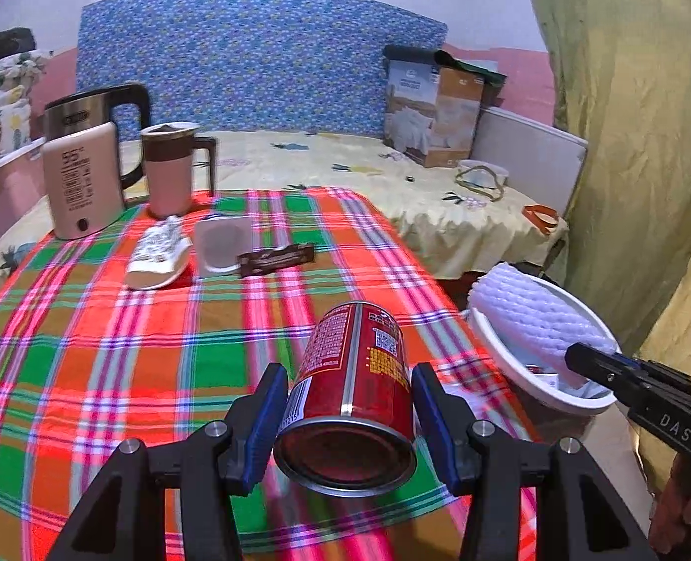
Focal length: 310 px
The distance between the lens and the point at (332, 366) is 10.9 cm.
Of the point at (166, 375) and the point at (250, 514), the one farther from the camera is the point at (166, 375).
The point at (109, 305) sits 23.9 cm from the camera.
The point at (565, 112) appears at a camera distance of 89.6 cm.
In this image, the depth of the point at (453, 470) is roughly 6.5 cm.
The point at (360, 440) has a depth from the camera of 9.4 cm.
The distance from the point at (109, 305) to the point at (453, 470) is 31.8 cm.
The segment joining the point at (166, 375) and the point at (360, 440) has a length of 17.6 cm.
